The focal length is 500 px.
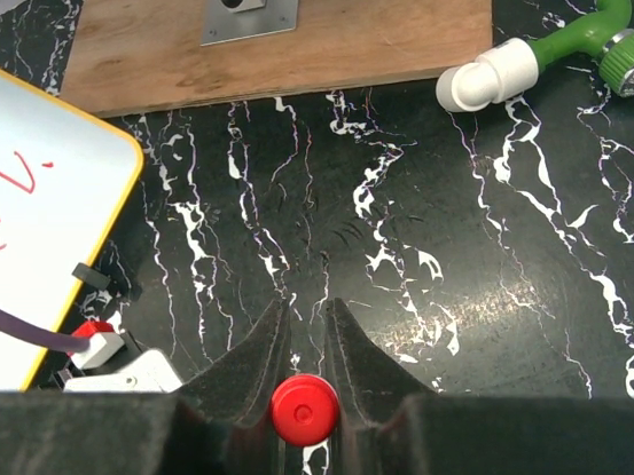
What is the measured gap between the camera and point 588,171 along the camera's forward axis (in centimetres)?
34.9

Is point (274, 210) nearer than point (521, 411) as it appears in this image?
No

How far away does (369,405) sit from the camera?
0.07m

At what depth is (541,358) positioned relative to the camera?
0.32m

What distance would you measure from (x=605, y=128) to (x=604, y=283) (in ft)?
0.37

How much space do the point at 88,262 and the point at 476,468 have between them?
445mm

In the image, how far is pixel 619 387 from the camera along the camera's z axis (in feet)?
1.00

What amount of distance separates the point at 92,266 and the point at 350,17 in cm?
32.8

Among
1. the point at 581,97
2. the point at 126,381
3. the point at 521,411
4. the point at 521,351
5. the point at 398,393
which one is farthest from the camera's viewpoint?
the point at 581,97

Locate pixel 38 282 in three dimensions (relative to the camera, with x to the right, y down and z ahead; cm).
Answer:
(-23.6, 3.8, 41.7)

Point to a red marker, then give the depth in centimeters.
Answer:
(305, 411), 8.9 centimeters

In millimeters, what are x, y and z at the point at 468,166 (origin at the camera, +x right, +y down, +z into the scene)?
(115, -54, 378)

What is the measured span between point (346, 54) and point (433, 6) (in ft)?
0.27

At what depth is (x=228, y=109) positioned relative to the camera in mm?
468

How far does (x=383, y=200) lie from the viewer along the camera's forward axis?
39.1 cm

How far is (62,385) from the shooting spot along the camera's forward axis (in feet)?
1.42

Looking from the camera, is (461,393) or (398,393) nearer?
(398,393)

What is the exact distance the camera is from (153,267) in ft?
1.44
